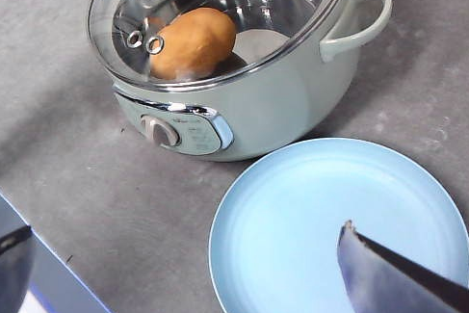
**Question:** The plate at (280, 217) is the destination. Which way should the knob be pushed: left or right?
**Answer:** right

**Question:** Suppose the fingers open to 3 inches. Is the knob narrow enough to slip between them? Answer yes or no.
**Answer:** yes

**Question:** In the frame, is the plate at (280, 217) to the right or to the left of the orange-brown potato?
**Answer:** right

